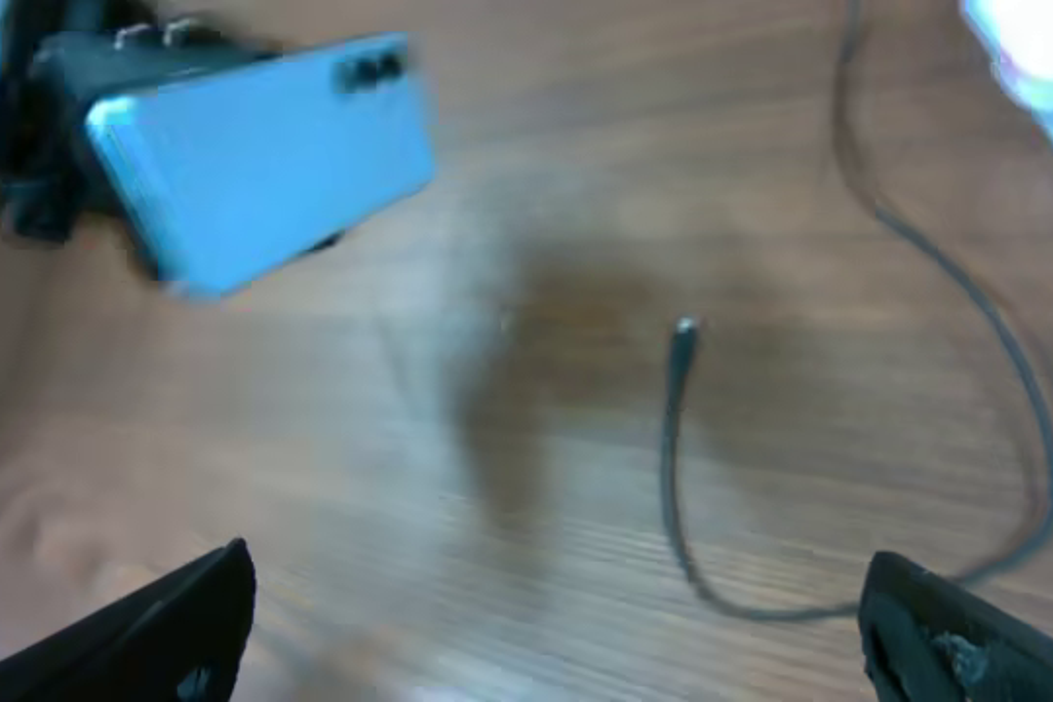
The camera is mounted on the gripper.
> What's the phone's width?
That'd be about 71 mm.
> Depth of the phone from the viewer?
Estimated at 233 mm.
